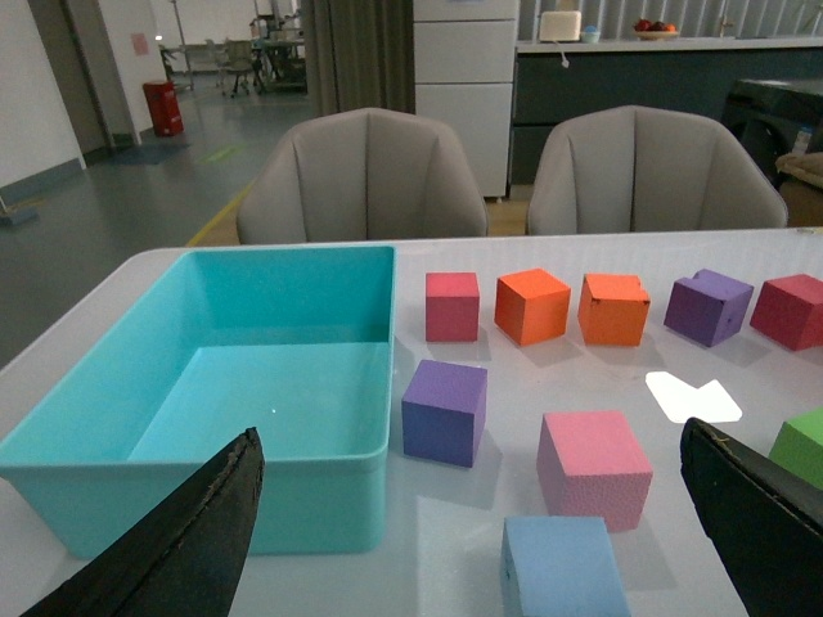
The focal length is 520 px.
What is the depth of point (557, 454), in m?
0.35
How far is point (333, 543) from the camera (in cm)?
34.6
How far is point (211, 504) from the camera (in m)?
0.08
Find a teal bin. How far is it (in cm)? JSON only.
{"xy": [270, 339], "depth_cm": 59.5}
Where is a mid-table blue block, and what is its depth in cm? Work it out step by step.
Pixel: (558, 568)
Opposite edges: (502, 566), (616, 566)
Size in pixels = 616 - 502 = 114 px
Actual size ≈ 6.4 cm
Depth = focal length · actual size / size in pixels = 520 · 6.4 / 114 = 29.2 cm
